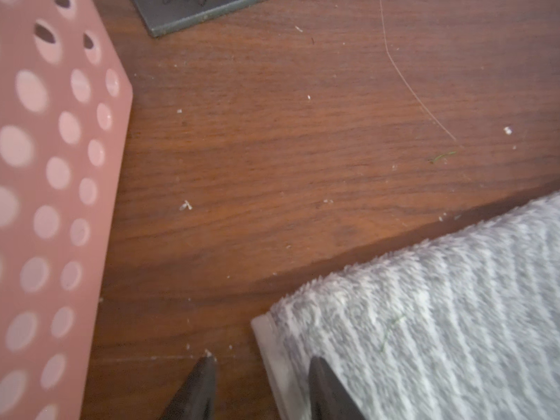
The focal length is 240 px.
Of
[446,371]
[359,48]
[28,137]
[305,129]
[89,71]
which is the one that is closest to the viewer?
[28,137]

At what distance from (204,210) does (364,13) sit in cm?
18.1

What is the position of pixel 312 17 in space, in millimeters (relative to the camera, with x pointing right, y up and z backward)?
(22, 127, -173)

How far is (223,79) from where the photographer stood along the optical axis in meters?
0.144

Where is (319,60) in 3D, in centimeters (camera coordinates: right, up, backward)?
(2.6, 9.5, -16.6)

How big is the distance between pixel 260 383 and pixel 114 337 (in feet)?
0.222

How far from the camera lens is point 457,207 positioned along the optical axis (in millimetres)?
157

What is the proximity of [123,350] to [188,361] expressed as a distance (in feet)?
0.092

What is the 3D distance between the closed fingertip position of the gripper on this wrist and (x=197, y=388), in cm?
2.9

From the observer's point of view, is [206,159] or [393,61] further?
[393,61]

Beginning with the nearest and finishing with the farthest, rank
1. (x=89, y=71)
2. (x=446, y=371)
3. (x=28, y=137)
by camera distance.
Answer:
(x=28, y=137)
(x=89, y=71)
(x=446, y=371)

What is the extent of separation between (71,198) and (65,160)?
0.012 meters

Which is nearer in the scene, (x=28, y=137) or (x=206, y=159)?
(x=28, y=137)

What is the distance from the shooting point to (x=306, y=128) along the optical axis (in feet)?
0.492

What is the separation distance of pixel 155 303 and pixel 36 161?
0.068 meters

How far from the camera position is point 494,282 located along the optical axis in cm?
12.7

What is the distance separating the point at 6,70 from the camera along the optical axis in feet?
0.175

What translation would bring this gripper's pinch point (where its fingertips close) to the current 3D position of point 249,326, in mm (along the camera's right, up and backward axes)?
(-7, 2, -18)

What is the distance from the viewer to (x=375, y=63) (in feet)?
0.576

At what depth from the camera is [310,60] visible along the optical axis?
16.5 cm

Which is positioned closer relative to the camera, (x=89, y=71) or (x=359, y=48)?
(x=89, y=71)

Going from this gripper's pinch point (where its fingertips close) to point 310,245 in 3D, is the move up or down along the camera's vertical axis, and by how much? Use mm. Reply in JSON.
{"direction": "up", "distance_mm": 35}

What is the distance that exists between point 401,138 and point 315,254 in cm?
9.5

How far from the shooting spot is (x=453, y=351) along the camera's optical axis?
0.376 ft

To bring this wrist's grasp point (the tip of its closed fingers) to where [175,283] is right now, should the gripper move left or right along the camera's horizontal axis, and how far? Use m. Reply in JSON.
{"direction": "left", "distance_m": 0.041}

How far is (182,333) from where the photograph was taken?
0.102 metres

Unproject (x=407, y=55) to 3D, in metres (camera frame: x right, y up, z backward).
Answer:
(0.091, 0.104, -0.183)
